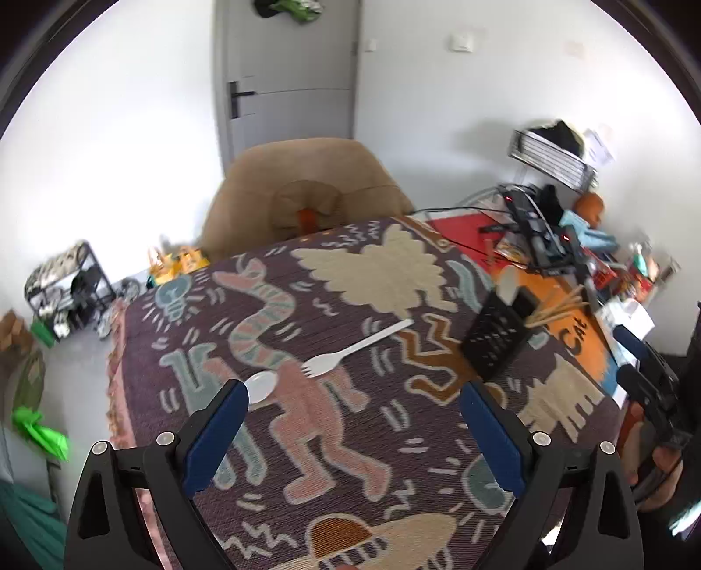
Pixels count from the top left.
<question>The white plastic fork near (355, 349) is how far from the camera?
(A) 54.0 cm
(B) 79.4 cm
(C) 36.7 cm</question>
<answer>(C) 36.7 cm</answer>
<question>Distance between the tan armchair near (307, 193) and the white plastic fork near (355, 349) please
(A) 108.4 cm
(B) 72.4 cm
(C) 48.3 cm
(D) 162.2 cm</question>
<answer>(C) 48.3 cm</answer>
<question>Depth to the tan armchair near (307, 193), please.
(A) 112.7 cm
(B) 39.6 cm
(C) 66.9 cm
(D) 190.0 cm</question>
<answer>(C) 66.9 cm</answer>
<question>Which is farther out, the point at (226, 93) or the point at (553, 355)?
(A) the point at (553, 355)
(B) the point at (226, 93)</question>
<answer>(B) the point at (226, 93)</answer>
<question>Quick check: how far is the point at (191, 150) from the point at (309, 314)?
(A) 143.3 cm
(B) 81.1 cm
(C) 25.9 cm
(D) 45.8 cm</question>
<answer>(A) 143.3 cm</answer>
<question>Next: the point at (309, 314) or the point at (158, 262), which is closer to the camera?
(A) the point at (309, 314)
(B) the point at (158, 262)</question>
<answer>(A) the point at (309, 314)</answer>
